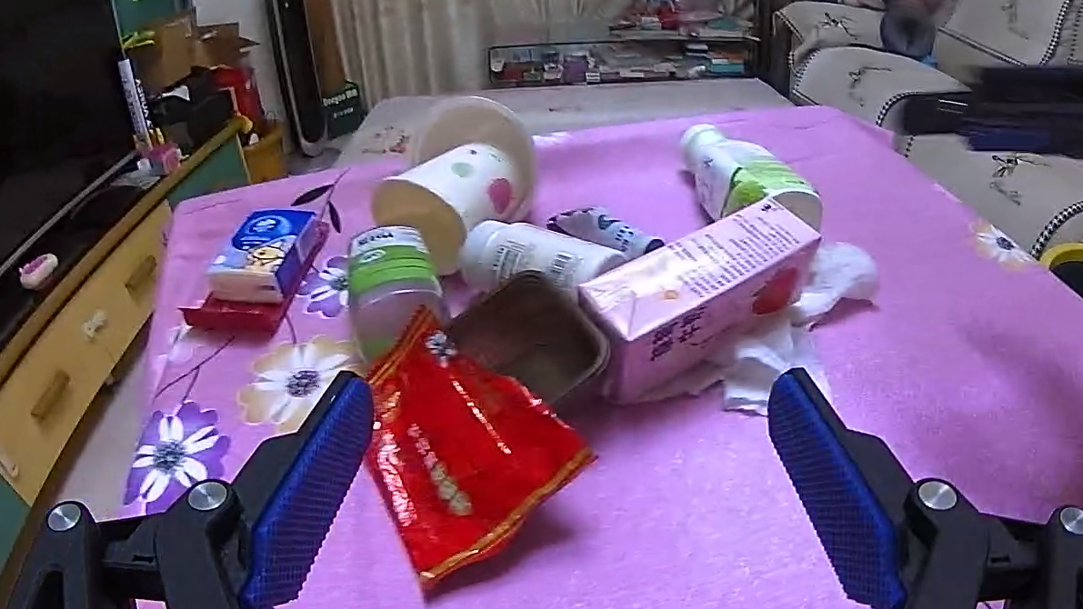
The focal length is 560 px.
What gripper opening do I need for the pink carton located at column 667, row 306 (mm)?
Somewhere near 48 mm.
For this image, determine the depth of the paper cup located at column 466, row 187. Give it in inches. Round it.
The paper cup located at column 466, row 187 sits about 13 in away.
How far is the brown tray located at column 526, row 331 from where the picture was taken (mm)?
Depth: 245 mm.
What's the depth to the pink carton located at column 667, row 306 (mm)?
I'd estimate 231 mm.
